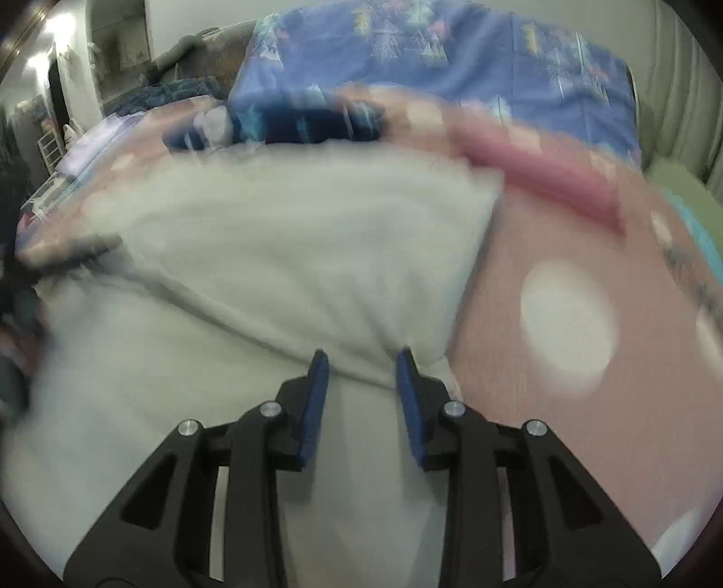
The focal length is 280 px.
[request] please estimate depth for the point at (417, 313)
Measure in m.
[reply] 0.12
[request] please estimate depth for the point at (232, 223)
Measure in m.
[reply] 0.17
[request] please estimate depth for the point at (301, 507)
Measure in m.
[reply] 0.07
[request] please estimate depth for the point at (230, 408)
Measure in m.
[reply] 0.10
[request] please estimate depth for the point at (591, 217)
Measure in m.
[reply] 0.19
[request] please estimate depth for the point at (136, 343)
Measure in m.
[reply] 0.12
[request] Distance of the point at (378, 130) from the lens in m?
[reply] 0.42
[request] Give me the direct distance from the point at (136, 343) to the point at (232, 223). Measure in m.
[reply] 0.10
